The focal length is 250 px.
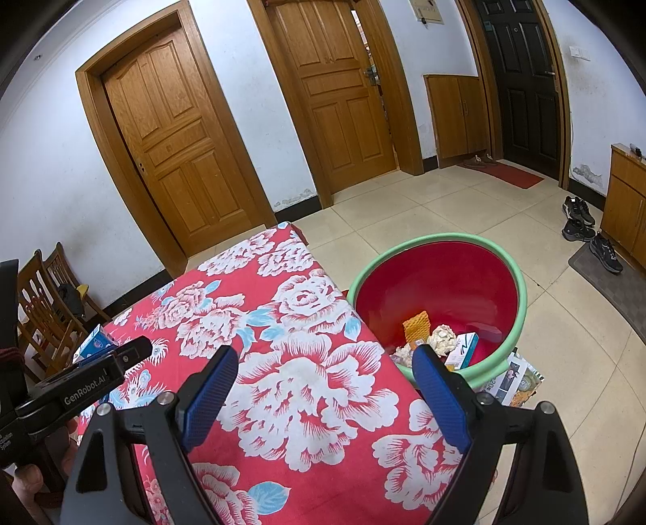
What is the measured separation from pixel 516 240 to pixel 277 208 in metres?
1.593

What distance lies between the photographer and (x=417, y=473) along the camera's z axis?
5.19 inches

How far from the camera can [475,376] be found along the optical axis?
21.1cm

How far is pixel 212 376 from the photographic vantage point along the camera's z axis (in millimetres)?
86

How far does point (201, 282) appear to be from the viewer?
17.42 inches

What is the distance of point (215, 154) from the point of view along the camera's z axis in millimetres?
1566

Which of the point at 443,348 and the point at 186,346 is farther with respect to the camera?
the point at 443,348

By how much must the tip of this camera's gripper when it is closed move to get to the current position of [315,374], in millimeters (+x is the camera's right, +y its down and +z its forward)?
(-10, 55, 101)

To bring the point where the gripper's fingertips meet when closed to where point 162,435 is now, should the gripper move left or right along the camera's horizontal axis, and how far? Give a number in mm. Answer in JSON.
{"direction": "left", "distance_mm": 49}

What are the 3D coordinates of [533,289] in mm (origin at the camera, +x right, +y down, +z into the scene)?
(886, 36, 774)

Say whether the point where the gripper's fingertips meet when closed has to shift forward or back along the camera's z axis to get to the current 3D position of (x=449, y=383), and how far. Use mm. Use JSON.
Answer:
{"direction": "back", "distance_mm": 50}

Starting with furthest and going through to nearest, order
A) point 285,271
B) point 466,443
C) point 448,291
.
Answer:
point 448,291 → point 285,271 → point 466,443

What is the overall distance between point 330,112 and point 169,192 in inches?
56.95

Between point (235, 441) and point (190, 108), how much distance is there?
2.005m

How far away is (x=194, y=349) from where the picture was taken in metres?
0.307

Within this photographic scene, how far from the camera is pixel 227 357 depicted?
10.2cm

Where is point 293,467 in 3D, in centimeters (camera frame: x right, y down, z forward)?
(-2.5, 15.5, 16.2)

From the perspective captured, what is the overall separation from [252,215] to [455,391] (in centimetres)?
202.5

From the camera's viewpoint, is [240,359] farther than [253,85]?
No

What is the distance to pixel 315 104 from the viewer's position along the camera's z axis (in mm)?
1570

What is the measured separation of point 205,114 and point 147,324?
1.684 meters

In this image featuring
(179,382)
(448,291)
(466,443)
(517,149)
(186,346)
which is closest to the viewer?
(466,443)

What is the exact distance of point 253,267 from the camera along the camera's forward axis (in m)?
0.421

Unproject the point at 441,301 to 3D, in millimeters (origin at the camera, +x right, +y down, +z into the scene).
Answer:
(225, 39, 437)

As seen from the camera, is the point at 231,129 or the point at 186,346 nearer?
the point at 186,346

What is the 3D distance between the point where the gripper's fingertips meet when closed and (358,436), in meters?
0.102

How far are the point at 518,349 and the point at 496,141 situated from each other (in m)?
2.248
